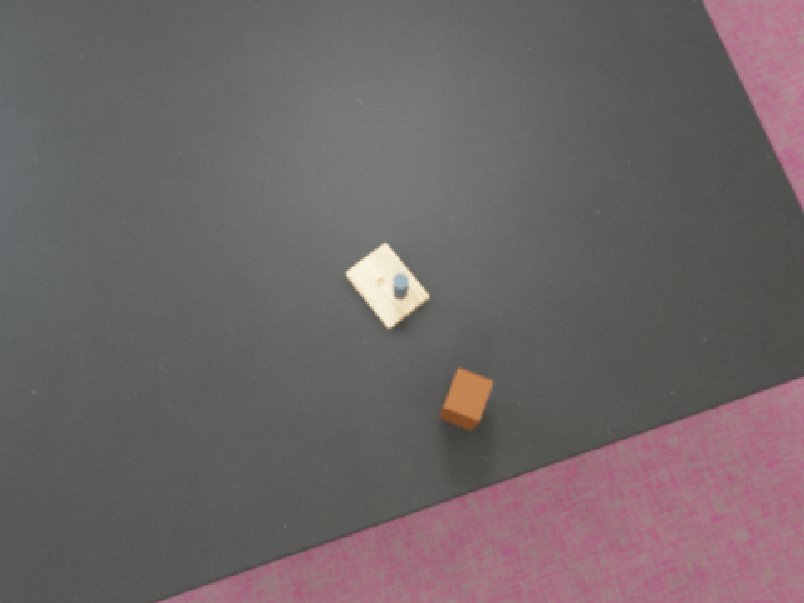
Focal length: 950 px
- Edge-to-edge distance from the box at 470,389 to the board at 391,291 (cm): 7.4 centimetres
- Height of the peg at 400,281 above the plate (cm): 4.4 centimetres
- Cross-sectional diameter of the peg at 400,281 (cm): 1.4 centimetres
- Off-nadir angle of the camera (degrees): 13°
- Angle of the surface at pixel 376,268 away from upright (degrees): 90°
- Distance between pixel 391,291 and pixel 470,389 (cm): 13.9 centimetres
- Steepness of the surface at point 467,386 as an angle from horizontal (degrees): 0°
